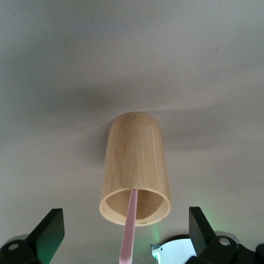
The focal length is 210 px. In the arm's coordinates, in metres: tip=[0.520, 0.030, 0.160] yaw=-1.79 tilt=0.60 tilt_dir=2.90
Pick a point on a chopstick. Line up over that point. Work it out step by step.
Chopstick: at (132, 209)
Where the gripper would land: (127, 210)
Gap right in the image ~ 0.003 m
Gap up in the image ~ -0.015 m
Image right, in the arm's axes = (cos(yaw), sin(yaw)) = (cos(-1.79), sin(-1.79)) = (-0.217, -0.976)
Image up, in the arm's axes = (-sin(yaw), cos(yaw)) = (0.976, -0.217)
Move = gap right * image right + gap up * image up = 0.003 * (-0.217, -0.976) + (-0.015) * (0.976, -0.217) = (-0.015, 0.000) m
New position = tip + move = (0.520, 0.030) + (-0.015, 0.000) = (0.505, 0.030) m
Length of the move = sqrt((-0.015)**2 + 0.000**2) = 0.015 m
Lined up before the move (within 0.02 m)? 0.015 < 0.02, so yes
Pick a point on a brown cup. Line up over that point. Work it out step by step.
Brown cup: at (134, 160)
Where the gripper would land: (127, 210)
Gap right in the image ~ 0.003 m
Gap up in the image ~ -0.025 m (measured in the arm's xy plane; from this camera angle, the point appears above the landing spot)
Image right, in the arm's axes = (cos(yaw), sin(yaw)) = (cos(-1.79), sin(-1.79)) = (-0.217, -0.976)
Image up, in the arm's axes = (-sin(yaw), cos(yaw)) = (0.976, -0.217)
Move = gap right * image right + gap up * image up = 0.003 * (-0.217, -0.976) + (-0.025) * (0.976, -0.217) = (-0.025, 0.002) m
New position = tip + move = (0.520, 0.030) + (-0.025, 0.002) = (0.495, 0.032) m
Length of the move = sqrt((-0.025)**2 + 0.002**2) = 0.025 m
Lined up before the move (within 0.02 m)? 0.025 >= 0.02, so no
